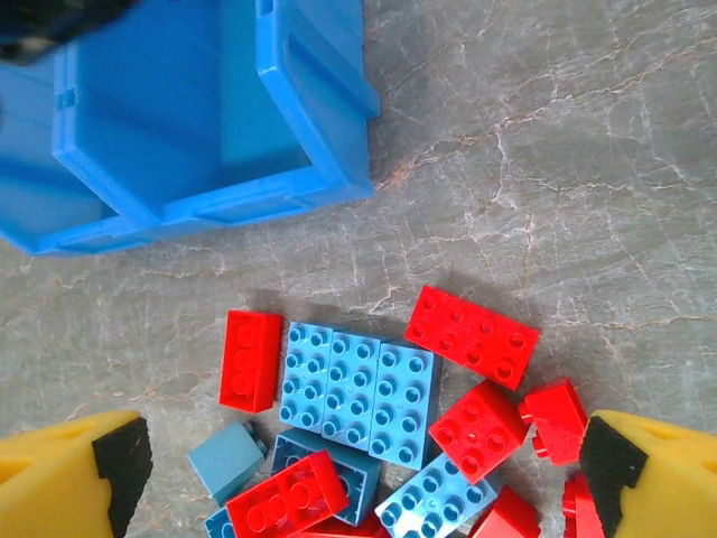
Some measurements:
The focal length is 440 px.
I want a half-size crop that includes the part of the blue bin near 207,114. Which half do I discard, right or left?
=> right
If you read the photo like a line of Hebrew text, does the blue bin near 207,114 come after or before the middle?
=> after
